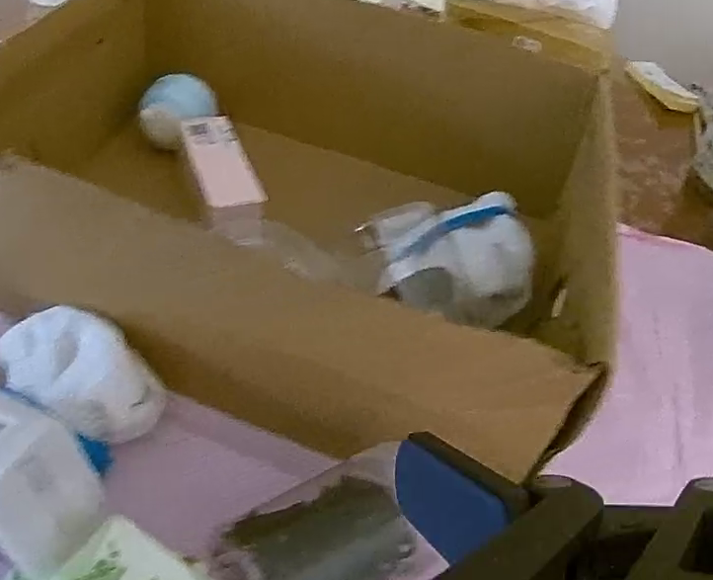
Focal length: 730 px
[request] Tell which is farther away: the spot at pixel (36, 269) or the spot at pixel (641, 24).
[reply] The spot at pixel (641, 24) is further.
[request] How far back from the lens is the spot at pixel (602, 449)?
[reply] Maybe 33.0cm.
[request] Taking depth into account, what's the distance between the spot at pixel (517, 209) and the spot at pixel (36, 269)?
[reply] approx 27.8cm
[request] What depth does the camera see the spot at pixel (384, 534) at?
[reply] The camera is 24.2cm from the spot at pixel (384, 534).
[request] In this picture, how far from the camera is the spot at pixel (616, 317)?
[reply] The depth is 23.8cm.
[request] From the camera, how far is the spot at pixel (266, 53)?
[reply] About 41.6cm from the camera.
[request] Could you work out the distance between the spot at pixel (641, 24) and the spot at pixel (602, 449)?
[reply] About 110.7cm.
